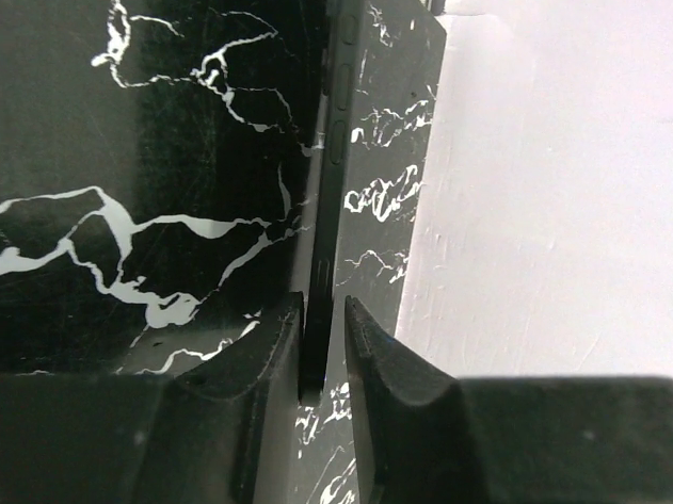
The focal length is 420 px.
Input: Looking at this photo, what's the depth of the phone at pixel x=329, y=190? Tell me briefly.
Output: It's roughly 13.1cm from the lens.
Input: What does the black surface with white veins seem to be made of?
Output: It seems to be made of marble or a marble-look material.
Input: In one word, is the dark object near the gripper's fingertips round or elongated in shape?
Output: Elongated
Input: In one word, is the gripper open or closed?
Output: Open
